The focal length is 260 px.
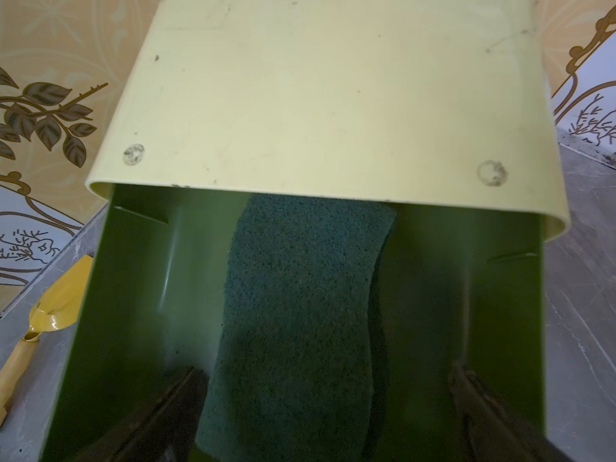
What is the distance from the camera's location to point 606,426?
0.22m

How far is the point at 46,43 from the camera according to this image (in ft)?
1.01

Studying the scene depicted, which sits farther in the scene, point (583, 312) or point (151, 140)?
point (583, 312)

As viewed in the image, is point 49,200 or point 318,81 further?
point 49,200

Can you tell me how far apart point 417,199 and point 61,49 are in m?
0.44

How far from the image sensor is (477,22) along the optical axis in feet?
0.37

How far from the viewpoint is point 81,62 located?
0.34 m

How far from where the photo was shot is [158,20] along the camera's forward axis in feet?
0.47

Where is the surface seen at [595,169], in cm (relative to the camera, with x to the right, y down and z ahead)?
(35.6, -7.1, 30.5)

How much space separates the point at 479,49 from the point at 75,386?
22.2 centimetres

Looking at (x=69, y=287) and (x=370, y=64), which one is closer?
(x=370, y=64)

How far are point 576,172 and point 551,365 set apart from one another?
22.2cm

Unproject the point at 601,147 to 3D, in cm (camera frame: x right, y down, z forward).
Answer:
(38.4, -10.2, 32.2)

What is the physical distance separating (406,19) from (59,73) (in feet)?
1.36

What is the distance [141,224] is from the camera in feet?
0.48

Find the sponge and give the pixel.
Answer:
(302, 312)

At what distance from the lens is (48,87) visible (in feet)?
1.08

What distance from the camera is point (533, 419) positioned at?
0.295 feet
